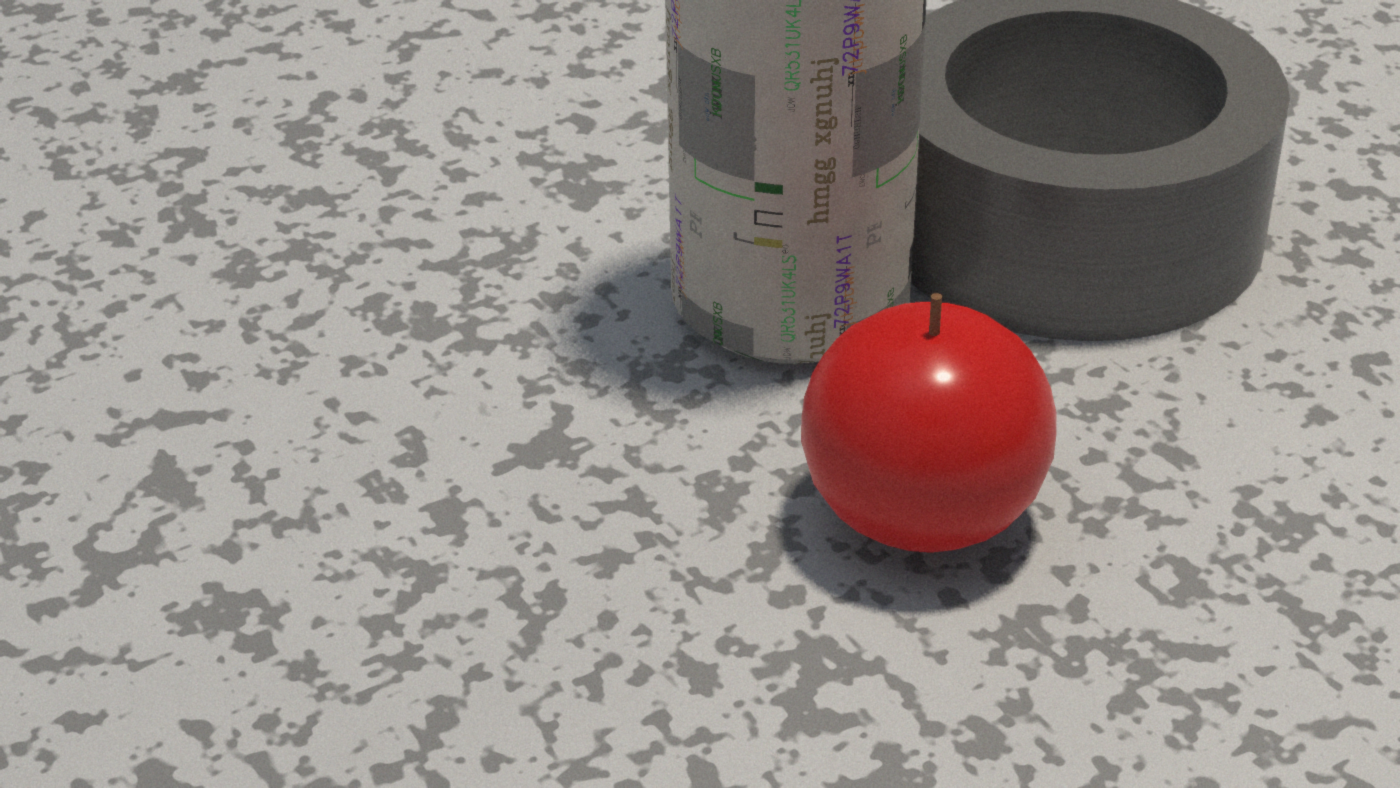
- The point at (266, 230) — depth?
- ~668 mm
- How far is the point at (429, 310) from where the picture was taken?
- ~636 mm
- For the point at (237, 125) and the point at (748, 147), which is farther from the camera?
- the point at (237, 125)
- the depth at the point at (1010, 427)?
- ~526 mm
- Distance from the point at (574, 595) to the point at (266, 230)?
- ~179 mm
